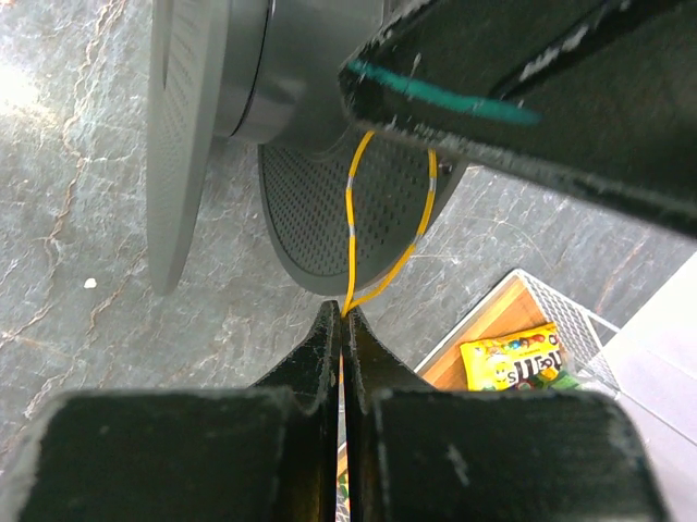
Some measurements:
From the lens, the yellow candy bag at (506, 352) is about 43 cm away.
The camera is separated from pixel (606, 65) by 6 cm.
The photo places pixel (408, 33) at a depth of 8 cm.
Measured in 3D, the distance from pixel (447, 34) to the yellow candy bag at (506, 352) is 41 cm.
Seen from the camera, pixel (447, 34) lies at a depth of 7 cm.
